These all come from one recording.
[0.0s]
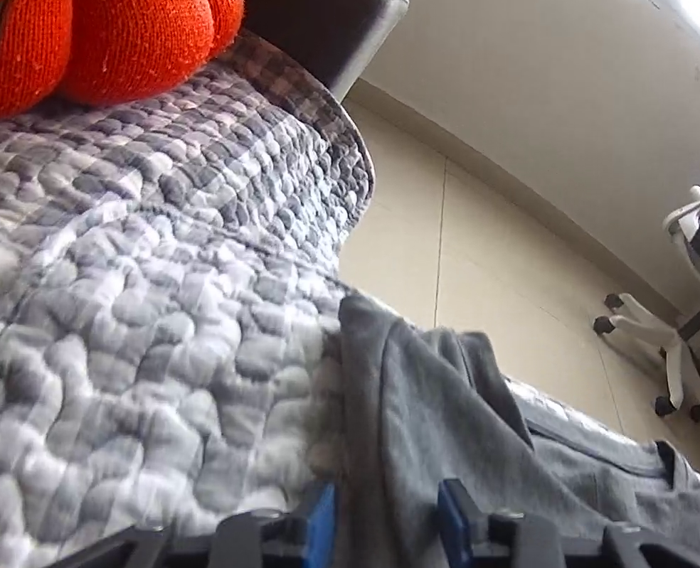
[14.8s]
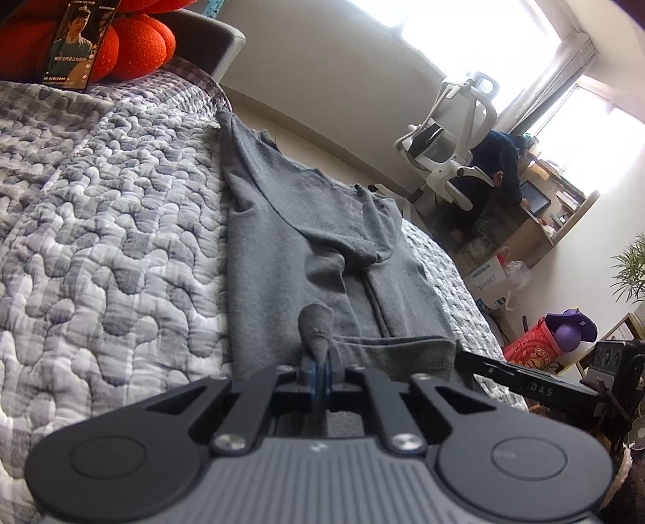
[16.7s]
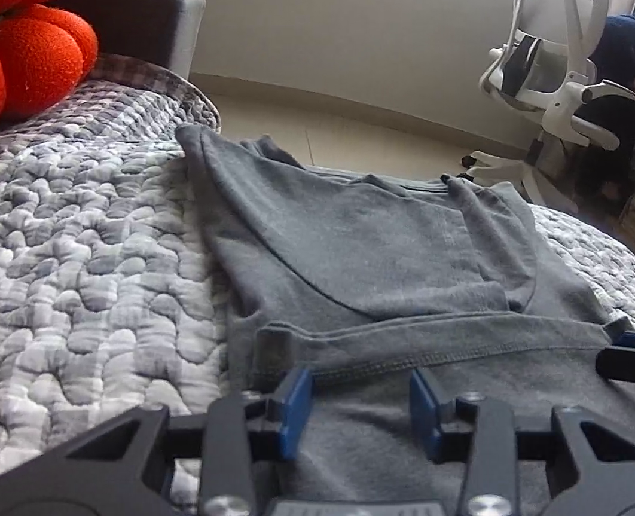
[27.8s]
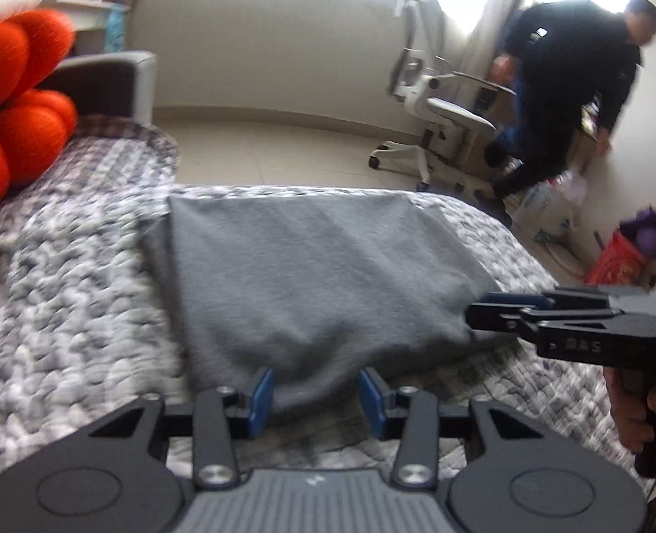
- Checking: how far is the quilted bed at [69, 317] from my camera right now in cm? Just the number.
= 16.9
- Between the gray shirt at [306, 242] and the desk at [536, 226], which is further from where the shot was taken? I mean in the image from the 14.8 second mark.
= desk
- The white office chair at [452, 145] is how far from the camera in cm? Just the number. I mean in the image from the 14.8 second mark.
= 142.2
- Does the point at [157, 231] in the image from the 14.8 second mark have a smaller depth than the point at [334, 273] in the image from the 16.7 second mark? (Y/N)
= Y.
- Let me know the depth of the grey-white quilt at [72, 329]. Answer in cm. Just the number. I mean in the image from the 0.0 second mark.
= 14.9
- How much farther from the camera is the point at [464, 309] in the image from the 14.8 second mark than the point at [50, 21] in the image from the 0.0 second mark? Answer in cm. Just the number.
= 20.1
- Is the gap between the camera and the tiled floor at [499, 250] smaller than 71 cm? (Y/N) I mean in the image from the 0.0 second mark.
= N.
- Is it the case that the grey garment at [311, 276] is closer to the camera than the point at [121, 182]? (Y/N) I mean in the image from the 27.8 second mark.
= Y.
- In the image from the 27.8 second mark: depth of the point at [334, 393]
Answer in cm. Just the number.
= 16.9
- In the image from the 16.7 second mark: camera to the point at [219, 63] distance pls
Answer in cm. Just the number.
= 191.8
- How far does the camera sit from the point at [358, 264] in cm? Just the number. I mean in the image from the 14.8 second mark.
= 26.9
